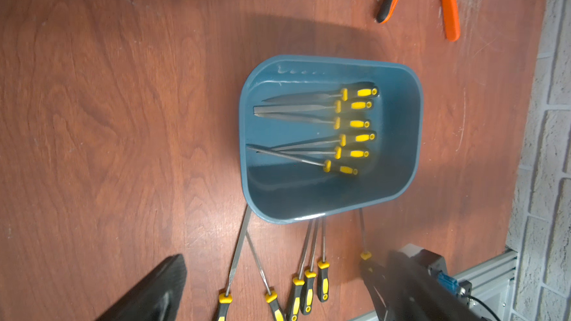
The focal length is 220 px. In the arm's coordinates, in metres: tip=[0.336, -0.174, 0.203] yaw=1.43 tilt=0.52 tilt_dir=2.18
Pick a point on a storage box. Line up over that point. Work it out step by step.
Storage box: pixel (400, 140)
Where the gripper would land: (227, 162)
Offset right in the image: about 0.239 m
Offset up in the image: about 0.019 m
Image right, in the arm's axes = (cos(yaw), sin(yaw)) = (cos(1.43), sin(1.43)) = (0.140, 0.990)
Image up, in the arm's axes = (-sin(yaw), cos(yaw)) = (-0.990, 0.140)
Move = offset right * image right + offset up * image up = 0.239 * (0.140, 0.990) + 0.019 * (-0.990, 0.140) = (0.015, 0.239) m
New position = tip + move = (0.336, -0.174) + (0.015, 0.239) = (0.351, 0.065) m
Distance to move = sqrt(0.015^2 + 0.239^2) = 0.239 m
Lined up before the move (within 0.02 m)? 0.239 >= 0.02, so no
